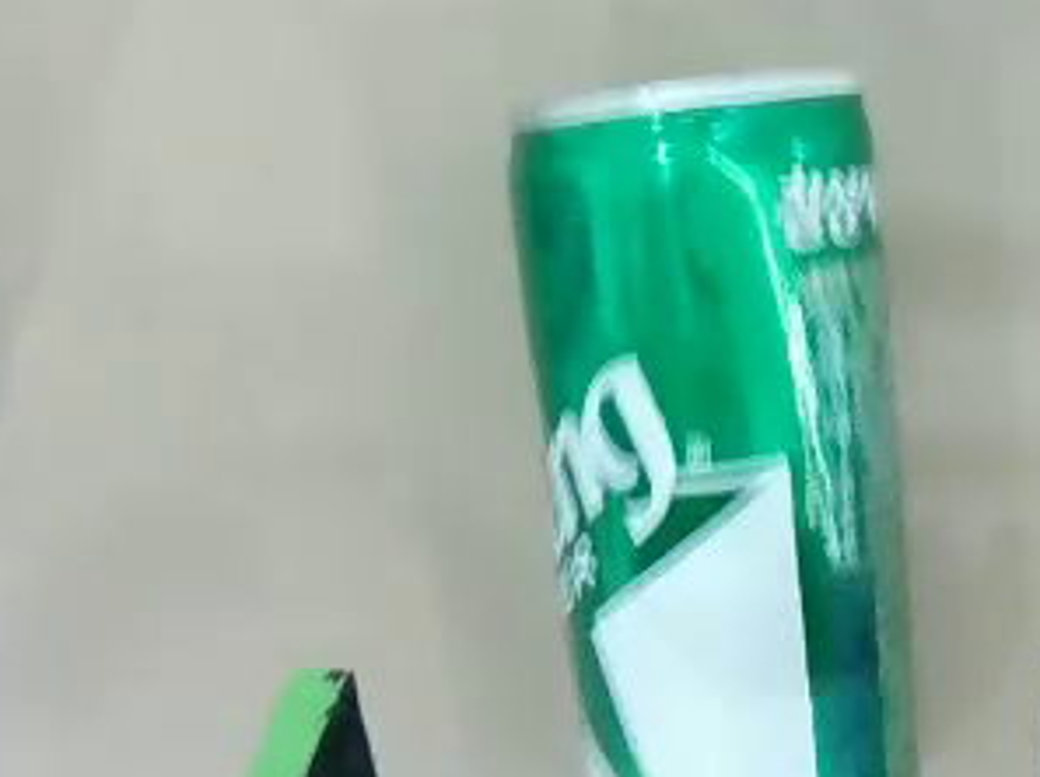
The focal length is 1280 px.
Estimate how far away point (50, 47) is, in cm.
22.8
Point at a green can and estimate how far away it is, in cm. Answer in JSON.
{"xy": [698, 250], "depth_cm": 13.8}
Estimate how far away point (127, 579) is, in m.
0.240
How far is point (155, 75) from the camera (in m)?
0.223
